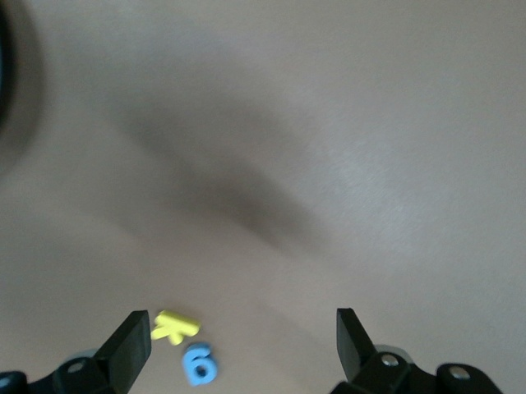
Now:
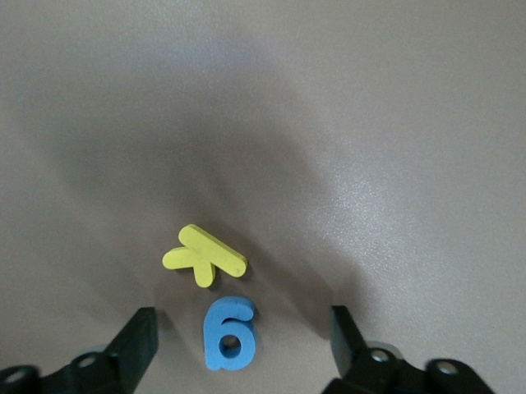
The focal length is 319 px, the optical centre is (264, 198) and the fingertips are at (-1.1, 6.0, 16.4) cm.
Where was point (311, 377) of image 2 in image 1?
[263, 383]
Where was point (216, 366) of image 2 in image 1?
[195, 383]
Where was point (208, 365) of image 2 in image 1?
[190, 384]
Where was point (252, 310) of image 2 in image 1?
[209, 349]
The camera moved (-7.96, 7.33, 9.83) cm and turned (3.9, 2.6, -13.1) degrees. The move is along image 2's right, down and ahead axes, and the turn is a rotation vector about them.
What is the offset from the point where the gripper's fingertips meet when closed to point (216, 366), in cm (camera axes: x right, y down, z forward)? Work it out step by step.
In image 1: (195, 383)
Lens distortion: small
Without the rotation = (195, 383) rotated by (-3.9, -2.6, 13.1) degrees = (131, 392)
Disparity in x = 131 − 216 = -85 px
Pixels from centre = 131 − 264 = -133 px
Depth = (focal length × move right − pixels from centre × move ahead) / disparity = (319 × (-7.96) − (-133) × 9.83) / (-85) = (-2539.24 − (-1307.39)) / (-85) = -1231.85 / (-85) = 14.5 cm
Right of the camera = (x − centre x) × depth / focal length = (216 − 264) × 14.5 / 319 = -2.2 cm
Down from the camera = (y − centre y) × depth / focal length = (366 − 198) × 14.5 / 319 = 7.6 cm
From the fingertips = (right, down, depth) − fingertips = (-2.2, 7.6, 14.5) − (-1.1, 6.0, 16.4) = (-1.1, 1.6, -1.9) cm
Is that point where the fingertips would close? maybe
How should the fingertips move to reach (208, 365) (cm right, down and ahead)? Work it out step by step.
In image 1: (190, 384)
Lens distortion: small
Without the rotation = (190, 384) rotated by (-3.9, -2.6, 13.1) degrees = (126, 392)
Disparity in x = 126 − 208 = -82 px
Pixels from centre = 126 − 264 = -138 px
Depth = (focal length × move right − pixels from centre × move ahead) / disparity = (319 × (-7.96) − (-138) × 9.83) / (-82) = (-2539.24 − (-1356.54)) / (-82) = -1182.7 / (-82) = 14.4 cm
Right of the camera = (x − centre x) × depth / focal length = (208 − 264) × 14.4 / 319 = -2.5 cm
Down from the camera = (y − centre y) × depth / focal length = (365 − 198) × 14.4 / 319 = 7.5 cm
From the fingertips = (right, down, depth) − fingertips = (-2.5, 7.5, 14.4) − (-1.1, 6.0, 16.4) = (-1.4, 1.5, -2.0) cm
Is that point where the fingertips would close? maybe
